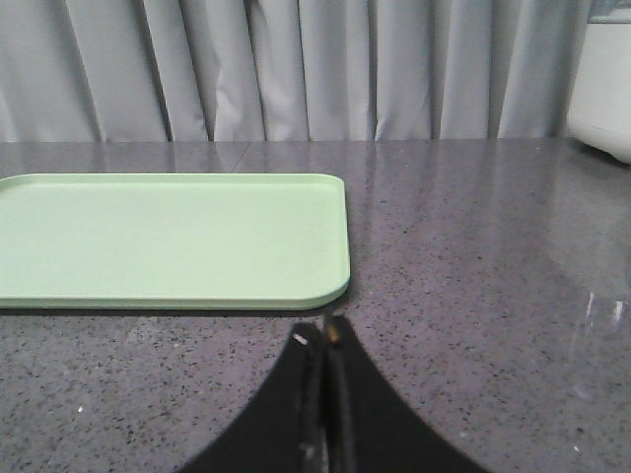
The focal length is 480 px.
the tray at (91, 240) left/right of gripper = left
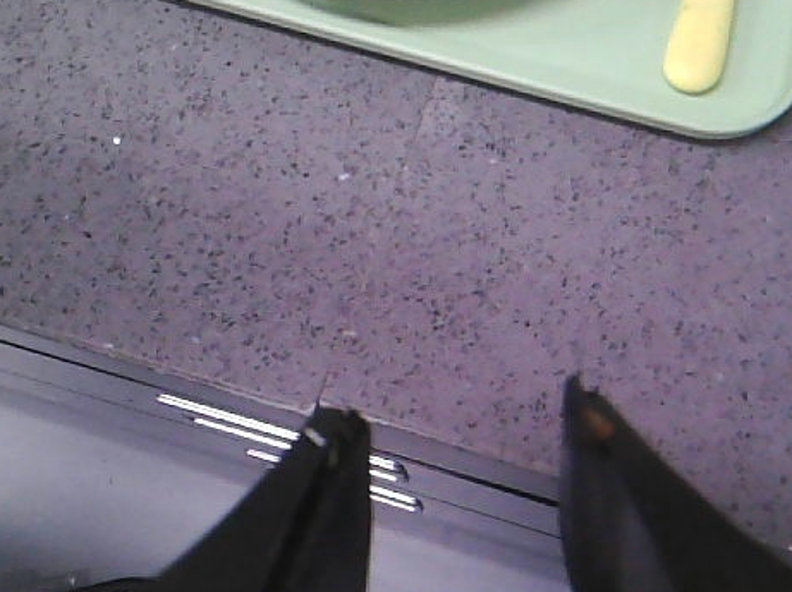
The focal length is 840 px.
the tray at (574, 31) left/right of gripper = right
